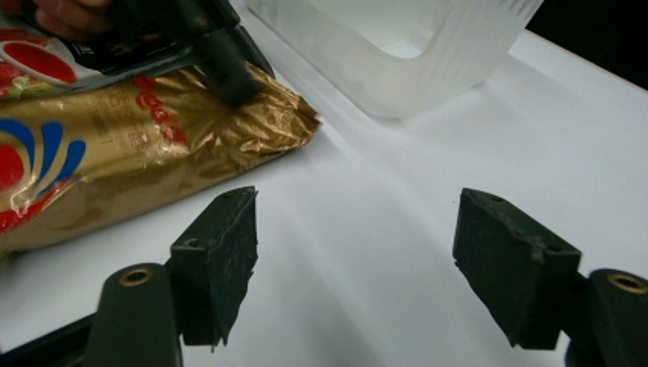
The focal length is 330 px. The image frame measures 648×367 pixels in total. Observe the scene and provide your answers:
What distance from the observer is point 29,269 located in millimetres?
148

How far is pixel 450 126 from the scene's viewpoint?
237 millimetres

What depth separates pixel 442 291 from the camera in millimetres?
158

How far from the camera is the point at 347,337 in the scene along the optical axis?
5.59 inches

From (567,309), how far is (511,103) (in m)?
0.237

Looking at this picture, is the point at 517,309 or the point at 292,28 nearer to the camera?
the point at 517,309

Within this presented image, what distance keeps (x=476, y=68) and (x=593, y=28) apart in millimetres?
1249

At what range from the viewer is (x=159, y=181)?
0.538 feet

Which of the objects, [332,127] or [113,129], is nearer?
[113,129]

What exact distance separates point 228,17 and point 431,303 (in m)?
0.203

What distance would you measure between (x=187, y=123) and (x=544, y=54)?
1.089 ft

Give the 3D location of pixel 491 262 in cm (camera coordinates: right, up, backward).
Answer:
(4.1, -1.9, -8.0)

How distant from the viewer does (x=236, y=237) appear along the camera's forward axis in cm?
7.9

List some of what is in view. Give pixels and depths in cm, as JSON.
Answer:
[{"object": "tub", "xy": [398, 84], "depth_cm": 20.4}]

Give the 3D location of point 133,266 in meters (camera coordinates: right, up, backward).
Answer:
(-0.039, -0.017, -0.068)

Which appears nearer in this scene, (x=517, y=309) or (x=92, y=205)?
(x=517, y=309)

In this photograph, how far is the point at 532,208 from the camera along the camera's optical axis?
7.75 inches

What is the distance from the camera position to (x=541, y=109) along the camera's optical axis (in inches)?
10.31
